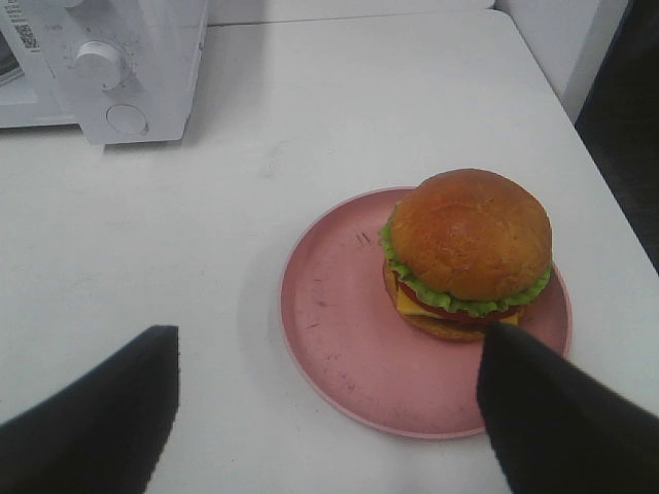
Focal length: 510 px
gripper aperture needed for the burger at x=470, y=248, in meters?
0.11 meters

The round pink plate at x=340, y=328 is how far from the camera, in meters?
0.38 meters

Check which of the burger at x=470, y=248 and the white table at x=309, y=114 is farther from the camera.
the white table

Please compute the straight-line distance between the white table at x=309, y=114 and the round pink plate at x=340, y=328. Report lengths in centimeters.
27 centimeters

